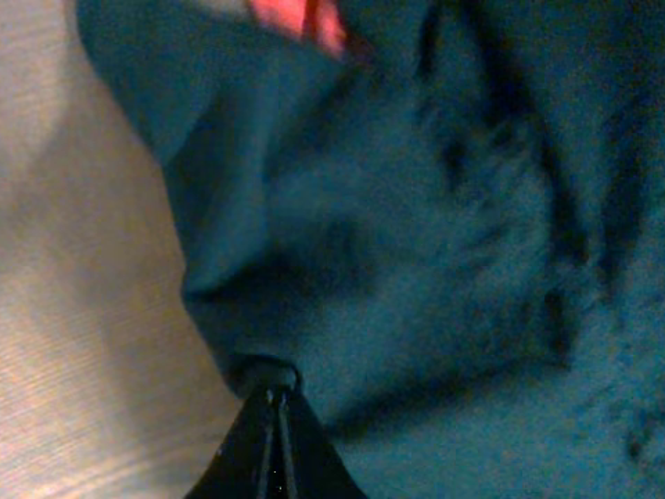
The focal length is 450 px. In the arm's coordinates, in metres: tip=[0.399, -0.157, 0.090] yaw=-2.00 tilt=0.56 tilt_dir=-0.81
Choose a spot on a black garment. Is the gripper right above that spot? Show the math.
Black garment: at (446, 203)
Spot straight below the gripper: (229, 359)
Offset right in the image ≈ 0.102 m
Offset up in the image ≈ 0.066 m
Image right, in the arm's axes = (cos(yaw), sin(yaw)) = (cos(-2.00), sin(-2.00)) = (-0.416, -0.909)
Image up, in the arm's axes = (-sin(yaw), cos(yaw)) = (0.909, -0.416)
Move = offset right × image right + offset up × image up = 0.102 × (-0.416, -0.909) + 0.066 × (0.909, -0.416) = (0.018, -0.120) m
Target = tip + move = (0.399, -0.157) + (0.018, -0.120) = (0.417, -0.277) m
Distance to move = √(0.018² + (-0.120)²) = 0.121 m
Lined up (within 0.02 m)? 0.121 ≥ 0.02, so no
